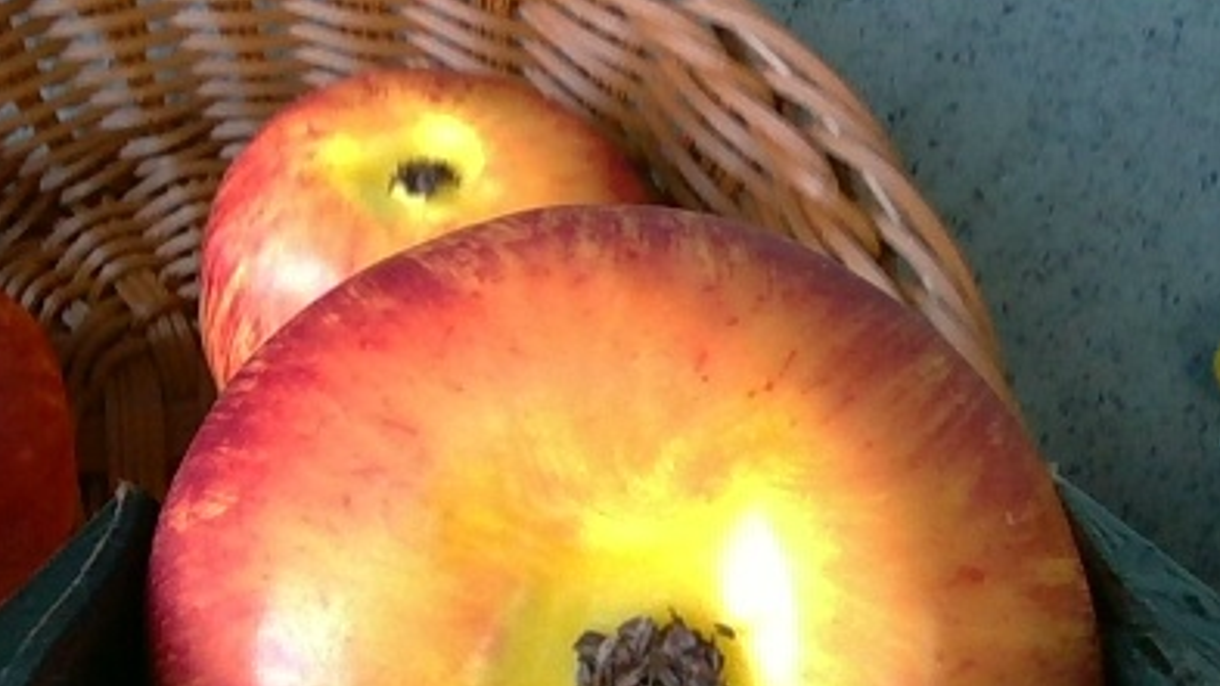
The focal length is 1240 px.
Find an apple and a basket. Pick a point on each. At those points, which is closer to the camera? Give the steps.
Apple: pixel (622, 625), depth ≈ 7.3 cm
Basket: pixel (10, 63), depth ≈ 22.9 cm
Depths: 7.3 < 22.9
Closer: apple
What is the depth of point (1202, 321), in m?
0.247
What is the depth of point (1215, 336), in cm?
24.6
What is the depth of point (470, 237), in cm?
8.5
